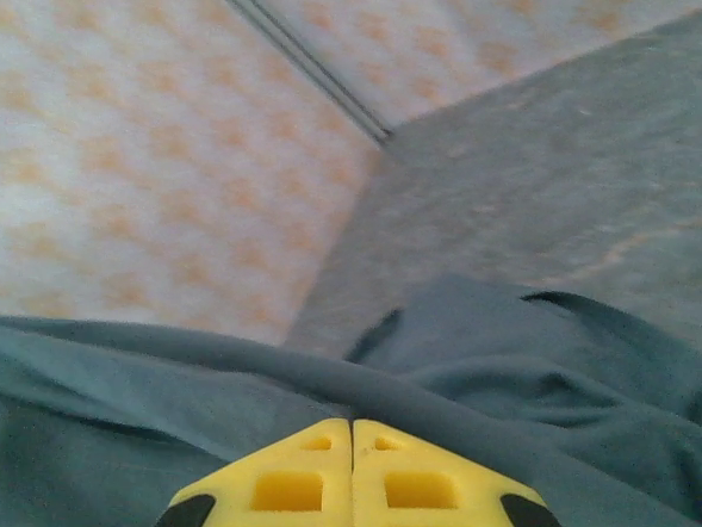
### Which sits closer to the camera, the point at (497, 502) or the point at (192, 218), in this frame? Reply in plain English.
The point at (497, 502), by the look of it.

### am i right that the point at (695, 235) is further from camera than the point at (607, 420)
yes

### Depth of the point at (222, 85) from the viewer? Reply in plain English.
I'd say 725 mm.

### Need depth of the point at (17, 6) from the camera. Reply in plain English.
The point at (17, 6) sits about 582 mm away.

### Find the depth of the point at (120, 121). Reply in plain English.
That's 648 mm.

